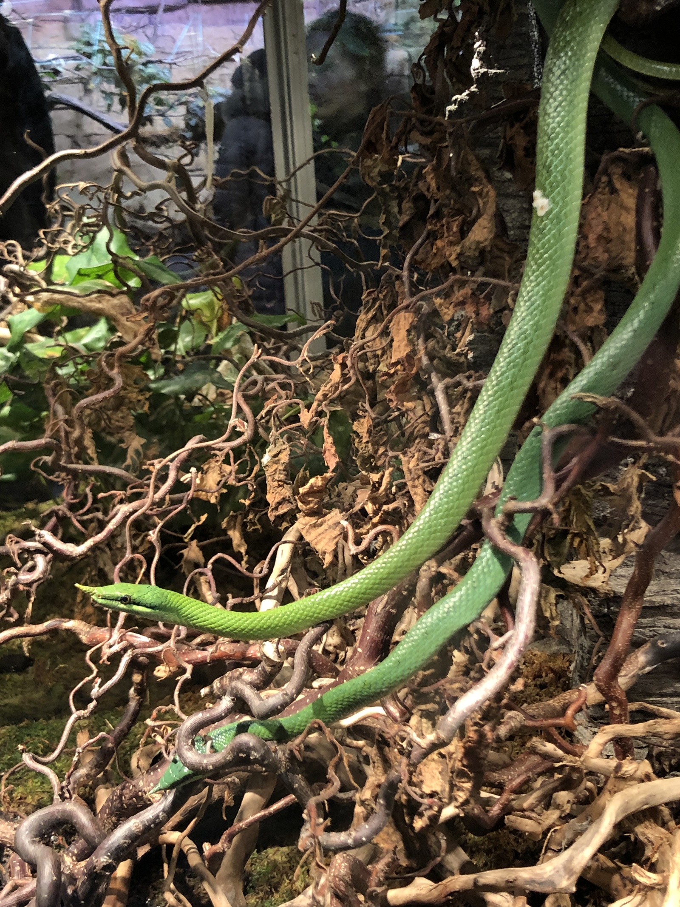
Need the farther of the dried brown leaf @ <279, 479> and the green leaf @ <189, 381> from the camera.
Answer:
the green leaf
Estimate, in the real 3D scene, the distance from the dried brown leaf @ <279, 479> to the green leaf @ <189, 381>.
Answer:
around 16.5 centimetres
